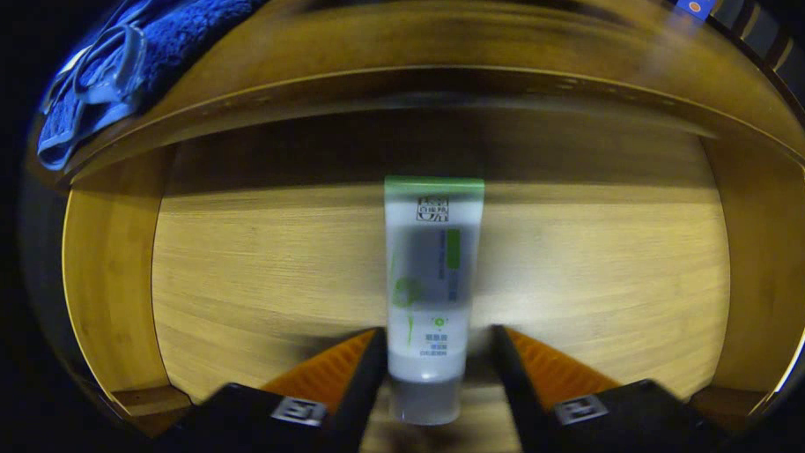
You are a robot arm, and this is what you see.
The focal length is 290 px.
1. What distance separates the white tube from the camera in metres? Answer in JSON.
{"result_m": 0.13}
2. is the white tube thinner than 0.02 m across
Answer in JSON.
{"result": false}
